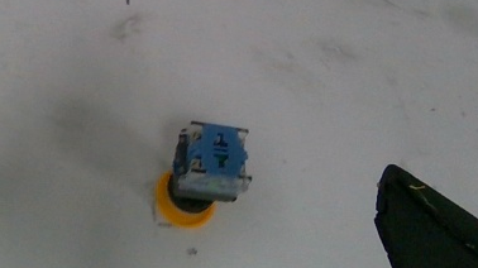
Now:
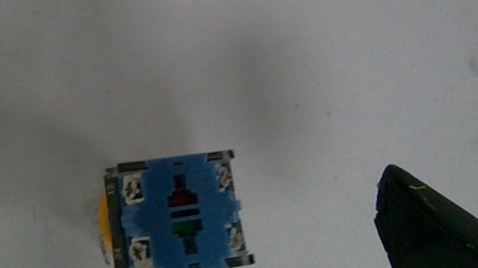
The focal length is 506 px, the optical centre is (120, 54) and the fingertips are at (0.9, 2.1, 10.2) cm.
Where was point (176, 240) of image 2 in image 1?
[215, 160]
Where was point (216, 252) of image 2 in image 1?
[234, 170]
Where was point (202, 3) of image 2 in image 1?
[235, 88]
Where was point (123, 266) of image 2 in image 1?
[184, 172]
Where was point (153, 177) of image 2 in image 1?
[208, 131]
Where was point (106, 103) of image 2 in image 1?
[169, 127]
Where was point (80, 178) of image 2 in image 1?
[146, 167]
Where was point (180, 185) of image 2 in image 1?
[220, 137]
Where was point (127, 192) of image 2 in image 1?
[193, 136]
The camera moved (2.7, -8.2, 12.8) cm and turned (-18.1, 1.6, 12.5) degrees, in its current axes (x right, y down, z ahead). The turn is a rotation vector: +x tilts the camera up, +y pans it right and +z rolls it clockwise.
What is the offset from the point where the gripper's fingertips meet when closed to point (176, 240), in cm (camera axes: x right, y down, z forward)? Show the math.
In image 1: (215, 160)
Lens distortion: small
Corrected for the turn = (215, 160) rotated by (18.1, -1.6, -12.5) degrees = (203, -22)
Shift in y = -22 − 240 = -262 px
Pixels from centre = -22 − 54 = -76 px
Depth = (focal length × move down − pixels from centre × move ahead) ÷ shift = (506 × (-8.2) − (-76) × 12.8) ÷ (-262) = (-4149.2 − (-972.8)) ÷ (-262) = -3176.4 ÷ (-262) = 12.1 cm
Right of the camera = (x − centre x) × depth ÷ focal length = (176 − 120) × 12.1 ÷ 506 = 1.3 cm
Down from the camera = (y − centre y) × depth ÷ focal length = (240 − 54) × 12.1 ÷ 506 = 4.4 cm
Offset = (right, down, depth) − fingertips = (1.3, 4.4, 12.1) − (0.9, 2.1, 10.2) = (0.4, 2.3, 1.9) cm
Would closing now pinch that exact spot? no
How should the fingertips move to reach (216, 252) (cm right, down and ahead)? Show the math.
In image 1: (234, 170)
Lens distortion: small
Corrected for the turn = (234, 170) rotated by (18.1, -1.6, -12.5) degrees = (222, -16)
Shift in y = -16 − 252 = -268 px
Pixels from centre = -16 − 54 = -70 px
Depth = (focal length × move down − pixels from centre × move ahead) ÷ shift = (506 × (-8.2) − (-70) × 12.8) ÷ (-268) = (-4149.2 − (-896)) ÷ (-268) = -3253.2 ÷ (-268) = 12.1 cm
Right of the camera = (x − centre x) × depth ÷ focal length = (216 − 120) × 12.1 ÷ 506 = 2.3 cm
Down from the camera = (y − centre y) × depth ÷ focal length = (252 − 54) × 12.1 ÷ 506 = 4.7 cm
Offset = (right, down, depth) − fingertips = (2.3, 4.7, 12.1) − (0.9, 2.1, 10.2) = (1.4, 2.6, 1.9) cm
Would closing now pinch that exact spot? no
